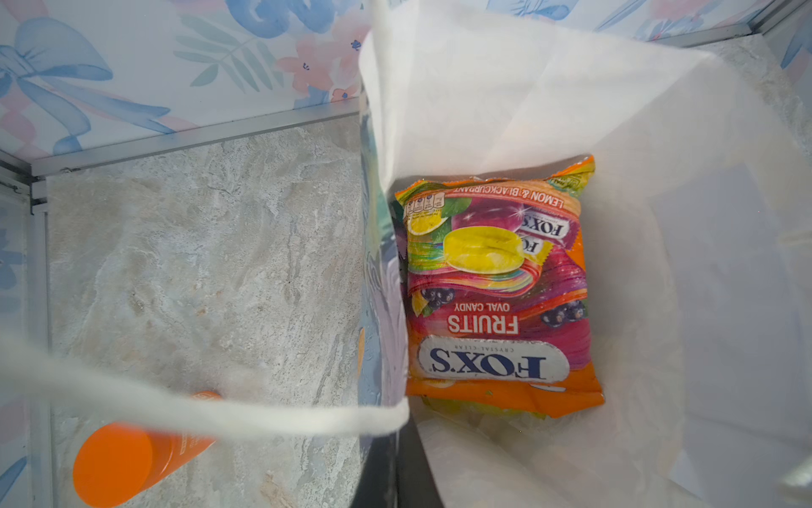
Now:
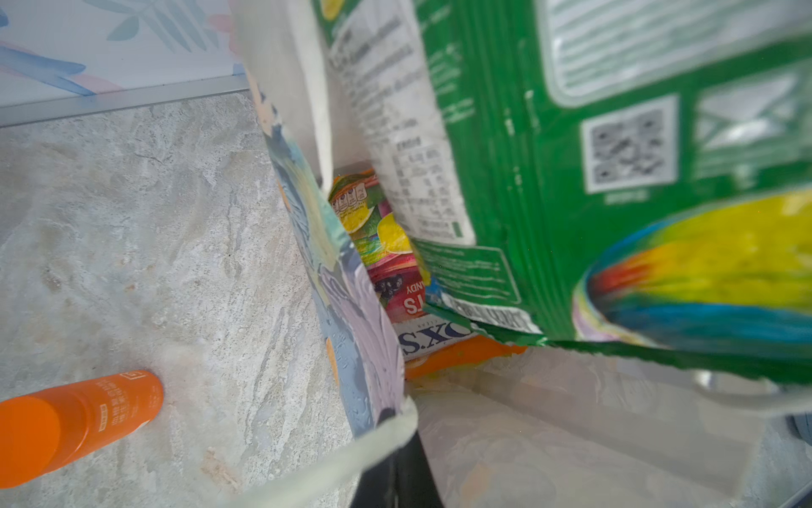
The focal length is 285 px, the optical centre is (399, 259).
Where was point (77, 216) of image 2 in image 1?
[158, 244]
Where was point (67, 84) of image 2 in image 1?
[154, 125]
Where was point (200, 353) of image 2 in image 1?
[261, 377]
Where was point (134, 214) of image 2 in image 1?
[206, 242]
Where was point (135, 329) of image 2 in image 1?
[205, 351]
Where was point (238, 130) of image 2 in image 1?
[298, 162]
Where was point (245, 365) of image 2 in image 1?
[302, 390]
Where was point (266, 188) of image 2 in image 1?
[323, 217]
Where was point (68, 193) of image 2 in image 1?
[152, 223]
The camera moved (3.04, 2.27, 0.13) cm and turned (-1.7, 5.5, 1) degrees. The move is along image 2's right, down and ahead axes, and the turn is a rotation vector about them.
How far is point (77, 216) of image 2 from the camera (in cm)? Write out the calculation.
Same point in image 1: (158, 244)
Lens distortion: small
Without the rotation = (158, 244) rotated by (1.7, -5.5, -1) degrees = (106, 239)
Disparity in x = 106 - 77 = 29 px
Pixels from centre = 106 - 399 = -293 px
Depth = (focal length * move right - pixels from centre * move ahead) / disparity = (285 * 3.04 - (-293) * 0.13) / 29 = (866.4 - (-38.09)) / 29 = 904.49 / 29 = 31.2 cm
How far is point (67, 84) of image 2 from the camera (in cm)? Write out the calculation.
Same point in image 1: (154, 125)
Lens distortion: small, but non-square pixels can throw off triangulation
Estimated depth ≈ 32.6 cm
